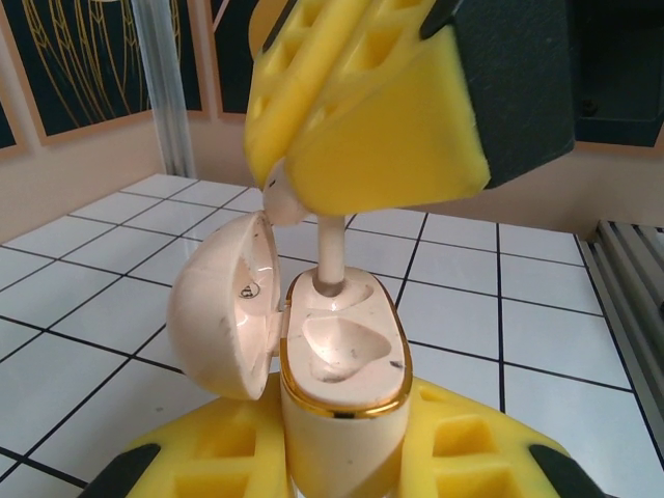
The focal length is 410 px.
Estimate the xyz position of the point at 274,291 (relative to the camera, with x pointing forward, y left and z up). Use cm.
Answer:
(8.8, 1.2, -0.9)

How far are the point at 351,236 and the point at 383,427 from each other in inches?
19.32

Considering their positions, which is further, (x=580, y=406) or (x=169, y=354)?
(x=169, y=354)

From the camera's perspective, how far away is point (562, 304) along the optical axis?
42.1 cm

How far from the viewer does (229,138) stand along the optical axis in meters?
0.748

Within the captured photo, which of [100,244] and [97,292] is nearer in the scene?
[97,292]

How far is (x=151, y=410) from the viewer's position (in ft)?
0.990

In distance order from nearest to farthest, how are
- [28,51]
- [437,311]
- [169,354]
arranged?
[169,354] → [437,311] → [28,51]

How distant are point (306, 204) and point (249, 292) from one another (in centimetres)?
2.2

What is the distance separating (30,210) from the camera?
549 millimetres

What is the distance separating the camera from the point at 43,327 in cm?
38.2

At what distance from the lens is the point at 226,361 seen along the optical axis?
2.27 inches

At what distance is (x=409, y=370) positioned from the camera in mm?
66

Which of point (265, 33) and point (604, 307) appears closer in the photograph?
point (604, 307)

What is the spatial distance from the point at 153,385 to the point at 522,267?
1.348 feet

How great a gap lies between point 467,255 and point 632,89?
419 millimetres

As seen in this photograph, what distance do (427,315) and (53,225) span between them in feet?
1.699

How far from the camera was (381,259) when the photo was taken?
49.5 centimetres

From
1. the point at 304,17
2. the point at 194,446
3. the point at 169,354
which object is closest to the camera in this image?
the point at 194,446

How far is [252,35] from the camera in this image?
65.0 cm

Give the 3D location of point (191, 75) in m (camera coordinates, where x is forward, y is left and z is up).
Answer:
(0.714, 0.243, 0.308)

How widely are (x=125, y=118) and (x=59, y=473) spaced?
1.888 feet

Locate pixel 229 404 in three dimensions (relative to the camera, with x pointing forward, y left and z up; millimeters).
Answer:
(72, 18, -27)
